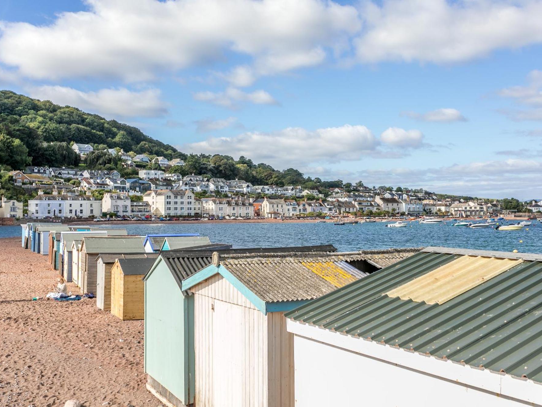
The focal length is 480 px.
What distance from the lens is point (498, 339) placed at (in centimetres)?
405

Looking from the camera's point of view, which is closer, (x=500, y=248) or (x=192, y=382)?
(x=192, y=382)

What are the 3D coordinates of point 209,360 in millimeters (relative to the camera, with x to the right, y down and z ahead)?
(-1037, 2653, 8077)

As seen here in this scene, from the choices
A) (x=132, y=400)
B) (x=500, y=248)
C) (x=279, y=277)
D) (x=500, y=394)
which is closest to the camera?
(x=500, y=394)

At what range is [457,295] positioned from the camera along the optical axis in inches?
199

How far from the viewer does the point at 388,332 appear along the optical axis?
184 inches

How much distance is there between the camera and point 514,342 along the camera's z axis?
3944 millimetres

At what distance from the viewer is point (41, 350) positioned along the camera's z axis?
42.3ft

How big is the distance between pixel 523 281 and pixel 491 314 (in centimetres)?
79

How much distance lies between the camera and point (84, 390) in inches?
402

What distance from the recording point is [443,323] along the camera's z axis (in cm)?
459

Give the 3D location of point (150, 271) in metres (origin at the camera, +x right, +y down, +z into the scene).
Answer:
(-2.57, 1.45, 10.20)

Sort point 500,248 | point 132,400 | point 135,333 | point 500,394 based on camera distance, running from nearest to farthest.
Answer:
point 500,394 → point 132,400 → point 135,333 → point 500,248

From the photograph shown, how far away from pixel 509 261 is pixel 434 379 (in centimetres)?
214

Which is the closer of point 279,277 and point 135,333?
point 279,277

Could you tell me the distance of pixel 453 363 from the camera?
12.9 ft

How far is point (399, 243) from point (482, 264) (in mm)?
61054

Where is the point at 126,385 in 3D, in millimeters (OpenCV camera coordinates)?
(-3173, 3990, 10443)

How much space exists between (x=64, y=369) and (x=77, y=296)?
348 inches

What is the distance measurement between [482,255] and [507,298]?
4.61 feet

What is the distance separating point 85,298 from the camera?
767 inches

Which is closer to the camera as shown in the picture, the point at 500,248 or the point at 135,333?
the point at 135,333

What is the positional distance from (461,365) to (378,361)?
100cm
